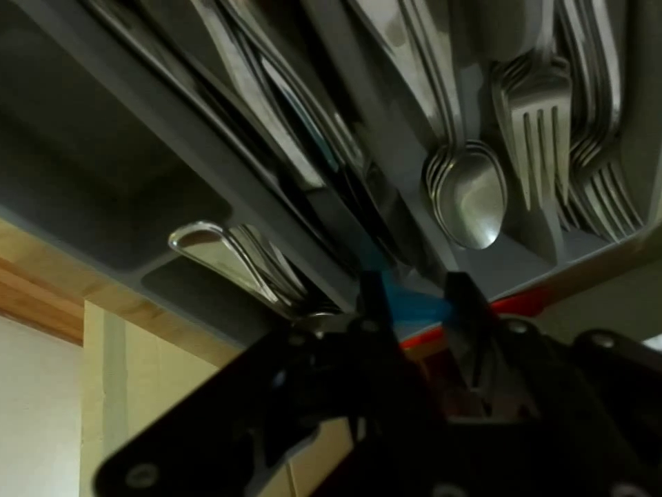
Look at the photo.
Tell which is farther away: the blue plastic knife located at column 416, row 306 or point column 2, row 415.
Point column 2, row 415.

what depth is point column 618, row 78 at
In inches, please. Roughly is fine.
Estimated at 9 in.

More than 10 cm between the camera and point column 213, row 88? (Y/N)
Y

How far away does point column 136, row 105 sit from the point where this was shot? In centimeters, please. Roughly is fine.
Somewhere near 16 cm.

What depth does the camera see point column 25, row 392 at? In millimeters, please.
1627 mm.

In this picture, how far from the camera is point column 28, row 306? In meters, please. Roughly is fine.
1.68 m from the camera.

